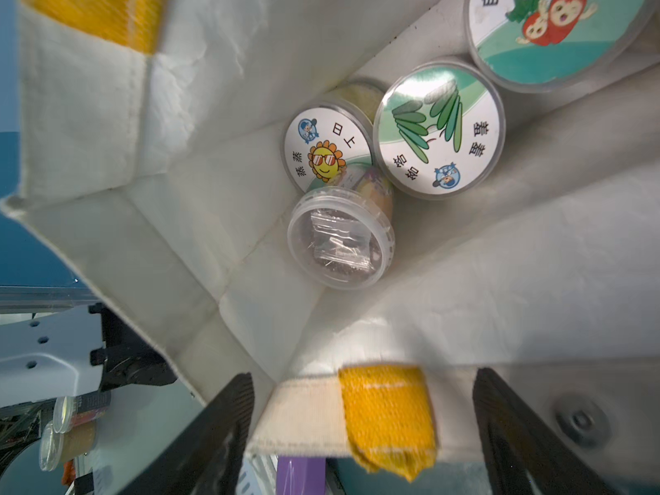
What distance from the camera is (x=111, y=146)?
0.11 m

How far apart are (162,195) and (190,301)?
4.9 centimetres

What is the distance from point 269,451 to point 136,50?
0.15m

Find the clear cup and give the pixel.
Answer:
[340, 239]

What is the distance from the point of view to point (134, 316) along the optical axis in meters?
0.12

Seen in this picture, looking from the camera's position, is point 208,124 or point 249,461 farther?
point 249,461

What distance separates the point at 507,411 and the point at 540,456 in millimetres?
13

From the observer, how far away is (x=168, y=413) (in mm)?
473

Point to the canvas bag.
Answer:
[297, 411]

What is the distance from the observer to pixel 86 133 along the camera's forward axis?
0.323ft

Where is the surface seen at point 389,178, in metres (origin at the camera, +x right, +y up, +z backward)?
(0.039, 0.042, -0.175)

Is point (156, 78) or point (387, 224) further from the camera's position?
point (387, 224)

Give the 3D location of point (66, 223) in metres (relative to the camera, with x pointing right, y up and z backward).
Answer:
(-0.097, 0.009, -0.110)

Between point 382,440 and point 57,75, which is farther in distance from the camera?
point 382,440

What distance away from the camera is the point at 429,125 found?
14.6 cm

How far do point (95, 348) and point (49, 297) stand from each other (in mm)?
386

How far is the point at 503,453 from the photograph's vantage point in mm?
79

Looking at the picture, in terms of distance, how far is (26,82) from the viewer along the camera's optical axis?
3.21 inches

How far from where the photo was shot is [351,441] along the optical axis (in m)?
0.12
